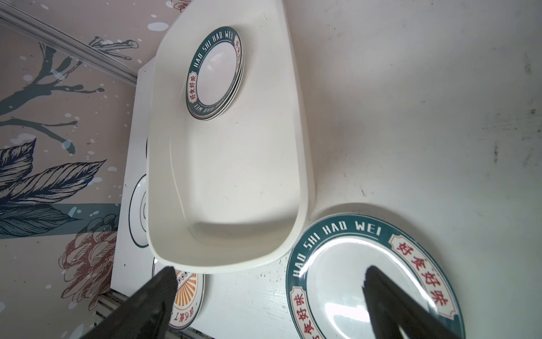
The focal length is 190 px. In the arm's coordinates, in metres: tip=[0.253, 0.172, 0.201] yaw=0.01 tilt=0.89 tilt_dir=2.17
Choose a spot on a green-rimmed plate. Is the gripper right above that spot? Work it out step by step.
Green-rimmed plate: pixel (347, 243)
Where the gripper would land: (347, 238)
Offset right in the image ≈ -0.001 m
Offset up in the image ≈ -0.005 m
Image right, in the arm's axes = (cos(yaw), sin(yaw)) = (cos(0.01), sin(0.01)) = (1.000, 0.010)
Image up, in the arm's axes = (-sin(yaw), cos(yaw)) = (-0.010, 1.000)
Move = offset right · image right + offset up · image up = -0.001 · (1.000, 0.010) + (-0.005) · (-0.010, 1.000) = (-0.001, -0.005) m
New position = tip + move = (0.253, 0.172) + (-0.001, -0.005) = (0.252, 0.167) m
Distance to move = √((-0.001)² + (-0.005)²) = 0.005 m
Lined up (within 0.02 m)? 0.005 < 0.02, so yes
